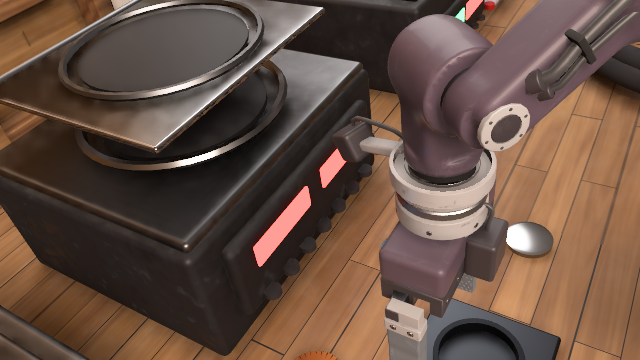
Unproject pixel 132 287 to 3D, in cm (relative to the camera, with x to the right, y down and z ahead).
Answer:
(-28.3, 16.2, 83.3)

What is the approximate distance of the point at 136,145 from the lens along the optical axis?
661 millimetres

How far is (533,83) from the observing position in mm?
259

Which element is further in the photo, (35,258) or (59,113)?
(35,258)

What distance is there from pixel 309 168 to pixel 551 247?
415 mm

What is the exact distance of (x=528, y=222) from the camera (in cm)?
94.2

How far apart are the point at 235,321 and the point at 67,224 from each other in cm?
28.4

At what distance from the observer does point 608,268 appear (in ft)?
2.827

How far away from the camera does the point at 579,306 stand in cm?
81.7

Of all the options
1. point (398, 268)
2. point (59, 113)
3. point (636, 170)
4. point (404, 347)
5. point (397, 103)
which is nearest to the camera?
point (398, 268)

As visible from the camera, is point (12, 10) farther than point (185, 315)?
Yes

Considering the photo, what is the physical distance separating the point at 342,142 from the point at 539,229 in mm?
632

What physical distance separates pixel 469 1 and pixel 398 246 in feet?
3.670

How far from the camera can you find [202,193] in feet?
2.454

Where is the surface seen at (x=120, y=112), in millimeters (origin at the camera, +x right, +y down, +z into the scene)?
(-259, -88, 717)

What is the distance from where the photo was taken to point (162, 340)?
862 mm

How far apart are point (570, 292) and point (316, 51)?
2.627 ft

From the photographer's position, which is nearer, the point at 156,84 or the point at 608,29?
the point at 608,29

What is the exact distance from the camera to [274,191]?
0.810 meters

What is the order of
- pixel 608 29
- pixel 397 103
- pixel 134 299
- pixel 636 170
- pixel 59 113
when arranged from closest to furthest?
pixel 608 29 → pixel 59 113 → pixel 134 299 → pixel 636 170 → pixel 397 103

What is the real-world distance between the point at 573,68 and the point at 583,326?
2.123 feet

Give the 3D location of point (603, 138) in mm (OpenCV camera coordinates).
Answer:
(563, -82, 1097)

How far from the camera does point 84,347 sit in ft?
2.855
